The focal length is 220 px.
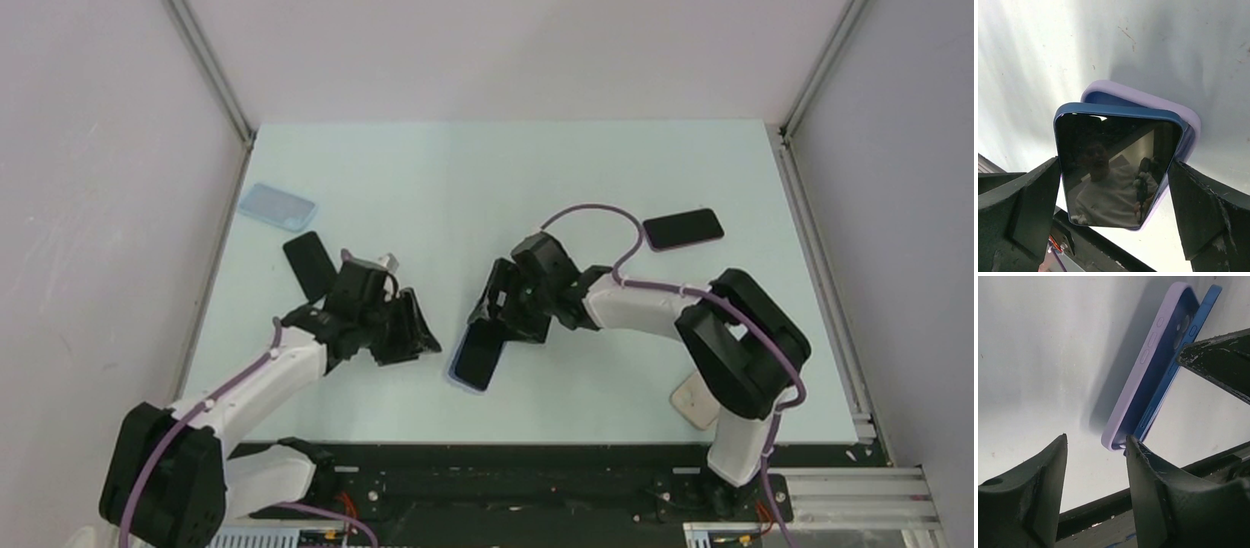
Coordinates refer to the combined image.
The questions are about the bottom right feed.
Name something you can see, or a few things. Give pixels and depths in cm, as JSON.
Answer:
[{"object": "case", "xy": [1141, 372], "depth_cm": 18.8}]

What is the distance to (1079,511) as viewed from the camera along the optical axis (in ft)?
0.849

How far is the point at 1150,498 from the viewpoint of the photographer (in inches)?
3.16

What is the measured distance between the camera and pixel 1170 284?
195mm

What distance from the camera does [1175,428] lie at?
0.956ft

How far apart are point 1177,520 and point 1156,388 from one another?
0.507 ft

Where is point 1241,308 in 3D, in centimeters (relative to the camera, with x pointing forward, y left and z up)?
(26.4, -14.7, 12.0)

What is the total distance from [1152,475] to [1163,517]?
0.018 meters

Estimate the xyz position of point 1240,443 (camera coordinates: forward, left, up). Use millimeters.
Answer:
(429, -237, -59)

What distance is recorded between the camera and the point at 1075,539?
10.55 inches

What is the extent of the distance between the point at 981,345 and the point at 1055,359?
0.165ft

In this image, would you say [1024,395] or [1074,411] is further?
[1074,411]

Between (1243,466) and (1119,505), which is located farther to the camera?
(1243,466)

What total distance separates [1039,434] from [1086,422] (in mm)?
45

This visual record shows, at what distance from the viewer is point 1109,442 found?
0.654ft

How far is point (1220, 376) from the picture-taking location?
0.147 meters

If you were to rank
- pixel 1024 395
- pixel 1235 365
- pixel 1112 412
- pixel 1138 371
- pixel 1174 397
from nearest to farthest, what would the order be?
1. pixel 1235 365
2. pixel 1024 395
3. pixel 1138 371
4. pixel 1112 412
5. pixel 1174 397

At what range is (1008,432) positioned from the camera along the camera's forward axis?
168 mm
